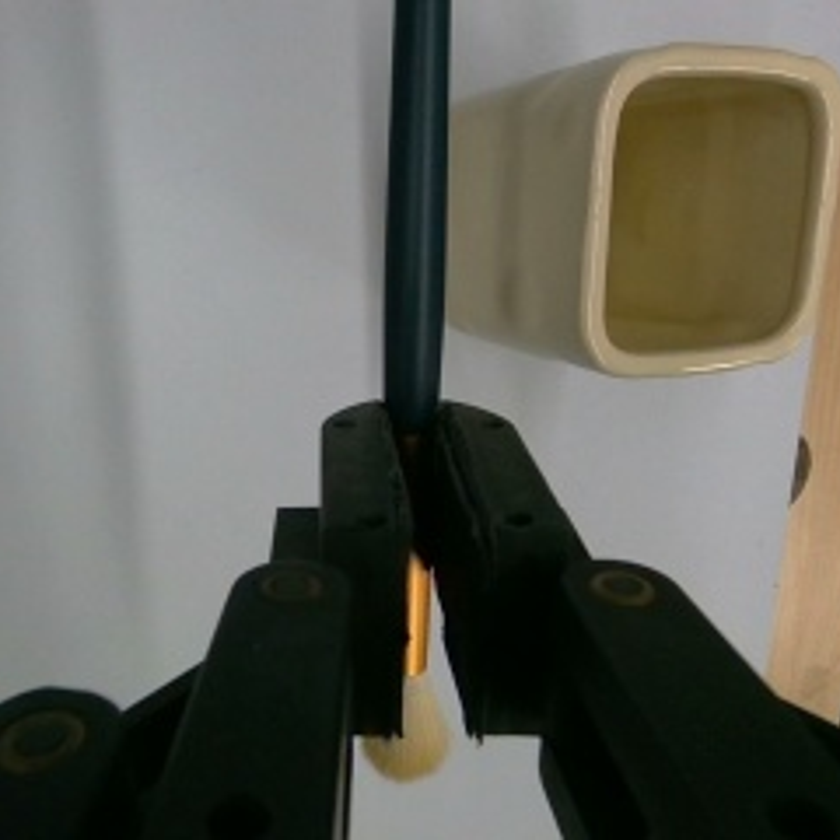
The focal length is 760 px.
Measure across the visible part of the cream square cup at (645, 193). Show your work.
Real size ≈ 7.9 cm
Edges: (645, 50), (645, 376)
Apparent size = 376 - 50 = 326 px
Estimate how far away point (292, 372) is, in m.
0.28
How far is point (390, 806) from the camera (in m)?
0.35
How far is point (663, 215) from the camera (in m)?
0.26
